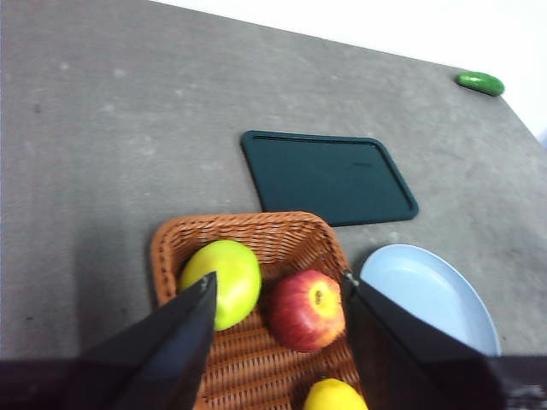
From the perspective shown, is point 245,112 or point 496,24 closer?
point 245,112

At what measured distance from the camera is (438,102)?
0.882m

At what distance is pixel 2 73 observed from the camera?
1.499 feet

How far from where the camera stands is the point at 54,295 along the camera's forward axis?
340mm

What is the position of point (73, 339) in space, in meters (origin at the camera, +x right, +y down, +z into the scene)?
(-0.173, 0.112, 0.326)

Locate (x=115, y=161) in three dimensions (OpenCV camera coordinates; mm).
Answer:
(-188, -50, 447)

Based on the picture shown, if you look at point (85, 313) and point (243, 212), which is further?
point (243, 212)

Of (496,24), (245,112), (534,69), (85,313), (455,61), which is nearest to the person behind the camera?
(85,313)

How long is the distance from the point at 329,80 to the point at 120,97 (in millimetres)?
399

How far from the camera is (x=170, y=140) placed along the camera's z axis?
19.69 inches

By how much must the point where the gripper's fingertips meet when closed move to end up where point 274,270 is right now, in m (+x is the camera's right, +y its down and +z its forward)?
(-0.006, 0.046, 0.305)

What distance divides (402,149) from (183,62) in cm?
40.5

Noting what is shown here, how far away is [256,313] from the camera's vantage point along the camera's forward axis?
39.4 centimetres

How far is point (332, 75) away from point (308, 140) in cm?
22.9

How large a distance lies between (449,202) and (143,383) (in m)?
0.672

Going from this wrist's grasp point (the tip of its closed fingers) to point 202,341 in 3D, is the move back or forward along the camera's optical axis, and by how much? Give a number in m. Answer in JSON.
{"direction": "back", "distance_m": 0.022}

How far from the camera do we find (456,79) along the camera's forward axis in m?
0.988

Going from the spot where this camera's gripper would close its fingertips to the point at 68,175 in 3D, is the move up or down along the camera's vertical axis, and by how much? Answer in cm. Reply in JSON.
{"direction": "up", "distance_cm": 5.9}

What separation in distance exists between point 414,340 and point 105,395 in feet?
0.201

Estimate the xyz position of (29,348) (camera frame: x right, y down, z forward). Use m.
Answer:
(-0.199, 0.114, 0.310)

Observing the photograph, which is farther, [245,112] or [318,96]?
[318,96]

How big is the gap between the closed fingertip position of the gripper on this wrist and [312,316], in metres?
0.218

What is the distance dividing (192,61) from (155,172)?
9.63 inches

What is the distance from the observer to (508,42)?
0.996 metres

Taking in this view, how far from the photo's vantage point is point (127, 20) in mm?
611

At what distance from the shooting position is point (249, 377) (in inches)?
13.94

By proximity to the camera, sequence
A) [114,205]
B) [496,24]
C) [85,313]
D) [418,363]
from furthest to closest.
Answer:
[496,24] → [114,205] → [85,313] → [418,363]
